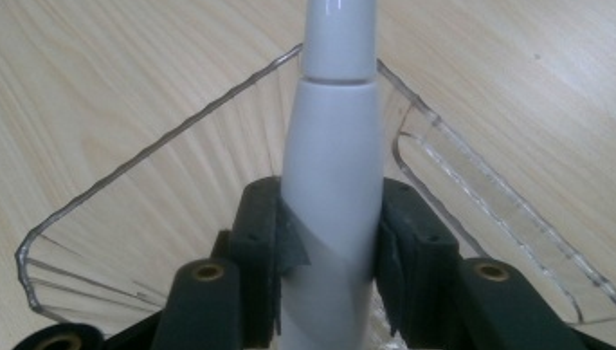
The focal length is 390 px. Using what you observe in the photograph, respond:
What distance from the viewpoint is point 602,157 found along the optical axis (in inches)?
8.46

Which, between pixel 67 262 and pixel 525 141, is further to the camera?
pixel 525 141

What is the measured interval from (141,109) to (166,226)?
0.245 ft

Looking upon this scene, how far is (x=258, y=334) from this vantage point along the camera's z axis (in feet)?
0.24

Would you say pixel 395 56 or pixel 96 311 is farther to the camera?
pixel 395 56

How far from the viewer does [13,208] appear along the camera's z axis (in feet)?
0.64

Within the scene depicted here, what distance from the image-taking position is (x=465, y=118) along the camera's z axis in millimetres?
223

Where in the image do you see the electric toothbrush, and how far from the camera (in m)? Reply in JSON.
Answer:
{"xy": [332, 174], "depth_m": 0.082}

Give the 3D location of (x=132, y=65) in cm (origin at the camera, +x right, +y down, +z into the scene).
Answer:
(-10.8, -6.7, 23.5)

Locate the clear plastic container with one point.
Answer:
(134,183)

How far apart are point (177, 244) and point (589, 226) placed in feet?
0.67

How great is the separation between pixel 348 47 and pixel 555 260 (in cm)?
17.1

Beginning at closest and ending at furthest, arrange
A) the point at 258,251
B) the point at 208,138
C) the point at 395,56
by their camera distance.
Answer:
the point at 258,251
the point at 208,138
the point at 395,56

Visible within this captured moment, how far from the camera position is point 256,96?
227 mm

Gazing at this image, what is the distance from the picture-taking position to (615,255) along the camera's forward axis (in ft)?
0.63

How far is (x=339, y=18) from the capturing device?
0.08 metres

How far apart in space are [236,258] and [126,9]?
247 mm

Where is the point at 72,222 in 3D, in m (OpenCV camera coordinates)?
(-0.119, 0.024, 0.192)

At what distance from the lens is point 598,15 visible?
259mm
